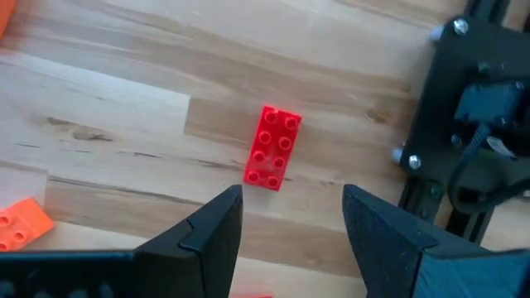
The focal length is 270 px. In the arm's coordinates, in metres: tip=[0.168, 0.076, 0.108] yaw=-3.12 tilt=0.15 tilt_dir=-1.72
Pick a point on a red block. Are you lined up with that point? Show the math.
Red block: pixel (277, 132)
Spot straight below the gripper: (279, 146)
Gap right in the picture ≈ -0.002 m
Gap up in the picture ≈ 0.011 m
Picture right, in the arm's axes = (cos(yaw), sin(yaw)) = (cos(-3.12), sin(-3.12)) = (-1.000, -0.022)
Picture up, in the arm's axes = (-sin(yaw), cos(yaw)) = (0.022, -1.000)
Move = gap right × picture right + gap up × picture up = -0.002 × (-1.000, -0.022) + 0.011 × (0.022, -1.000) = (0.002, -0.011) m
Target = tip + move = (0.168, 0.076) + (0.002, -0.011) = (0.170, 0.065) m
Distance to move = √(0.002² + (-0.011)²) = 0.011 m
Lined up (within 0.02 m)? 0.011 < 0.02, so yes
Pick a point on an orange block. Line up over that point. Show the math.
Orange block: pixel (26, 223)
Spot straight below the gripper: (279, 146)
Gap right in the picture ≈ -0.200 m
Gap up in the picture ≈ -0.060 m
Picture right, in the arm's axes = (cos(yaw), sin(yaw)) = (cos(-3.12), sin(-3.12)) = (-1.000, -0.022)
Picture up, in the arm's axes = (-sin(yaw), cos(yaw)) = (0.022, -1.000)
Move = gap right × picture right + gap up × picture up = -0.200 × (-1.000, -0.022) + (-0.060) × (0.022, -1.000) = (0.199, 0.064) m
Target = tip + move = (0.168, 0.076) + (0.199, 0.064) = (0.367, 0.140) m
Distance to move = √(0.199² + 0.064²) = 0.209 m
Already lined up (within 0.02 m)? 0.209 ≥ 0.02, so no
